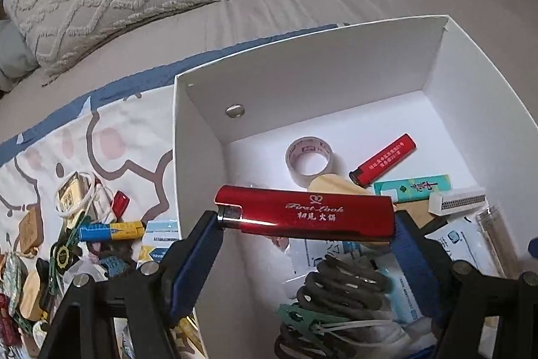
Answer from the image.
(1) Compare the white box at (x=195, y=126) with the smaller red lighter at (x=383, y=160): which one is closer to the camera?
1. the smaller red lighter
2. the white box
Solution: 2. the white box
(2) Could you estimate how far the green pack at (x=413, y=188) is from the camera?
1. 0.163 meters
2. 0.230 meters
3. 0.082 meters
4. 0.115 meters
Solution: 2. 0.230 meters
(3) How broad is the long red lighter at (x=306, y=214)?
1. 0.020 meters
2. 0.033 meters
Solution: 1. 0.020 meters
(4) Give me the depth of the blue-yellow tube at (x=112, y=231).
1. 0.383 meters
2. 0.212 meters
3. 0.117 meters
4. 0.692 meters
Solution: 2. 0.212 meters
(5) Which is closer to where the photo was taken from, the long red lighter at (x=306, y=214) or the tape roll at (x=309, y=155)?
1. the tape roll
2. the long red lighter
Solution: 2. the long red lighter
